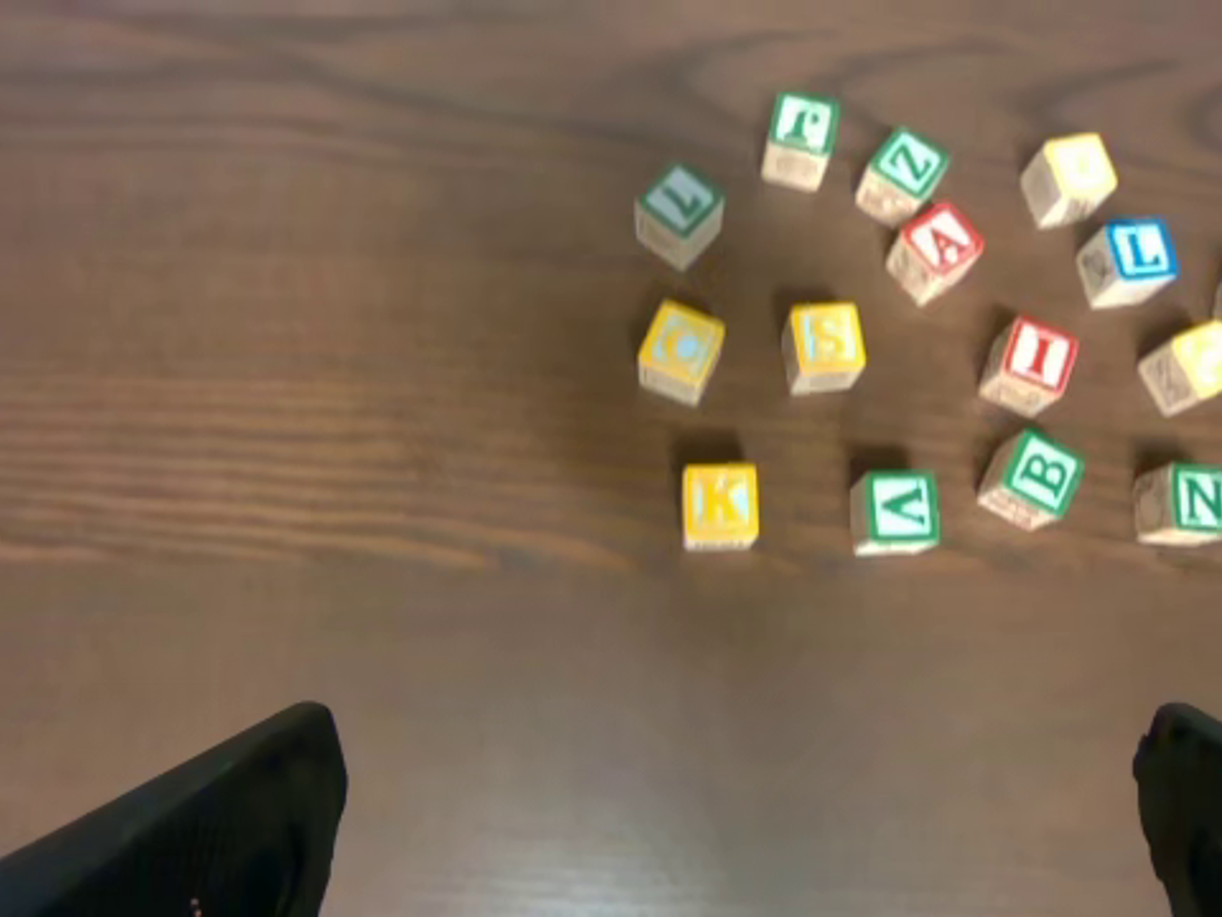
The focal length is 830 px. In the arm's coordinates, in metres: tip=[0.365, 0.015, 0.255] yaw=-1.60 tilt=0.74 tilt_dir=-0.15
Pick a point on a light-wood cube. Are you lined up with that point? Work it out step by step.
Light-wood cube: pixel (1195, 368)
Going straight down, the gripper lands at: (664, 712)
Gap right in the picture ≈ 0.237 m
Gap up in the picture ≈ 0.152 m
Picture right, in the arm's axes = (cos(yaw), sin(yaw)) = (cos(-1.60), sin(-1.60)) = (-0.029, -1.000)
Picture up, in the arm's axes = (-sin(yaw), cos(yaw)) = (1.000, -0.029)
Move = gap right · picture right + gap up · picture up = 0.237 · (-0.029, -1.000) + 0.152 · (1.000, -0.029) = (0.145, -0.241) m
New position = tip + move = (0.365, 0.015) + (0.145, -0.241) = (0.510, -0.226) m
Length of the move = √(0.145² + (-0.241)²) = 0.281 m
Lined up (within 0.02 m)? 0.281 ≥ 0.02, so no
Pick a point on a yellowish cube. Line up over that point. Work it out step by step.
Yellowish cube: pixel (681, 352)
Going straight down, the gripper lands at: (664, 712)
Gap right in the picture ≈ 0.002 m
Gap up in the picture ≈ 0.148 m
Picture right, in the arm's axes = (cos(yaw), sin(yaw)) = (cos(-1.60), sin(-1.60)) = (-0.029, -1.000)
Picture up, in the arm's axes = (-sin(yaw), cos(yaw)) = (1.000, -0.029)
Move = gap right · picture right + gap up · picture up = 0.002 · (-0.029, -1.000) + 0.148 · (1.000, -0.029) = (0.148, -0.006) m
New position = tip + move = (0.365, 0.015) + (0.148, -0.006) = (0.513, 0.009) m
Length of the move = √(0.148² + (-0.006)²) = 0.148 m
Already lined up (within 0.02 m)? 0.148 ≥ 0.02, so no
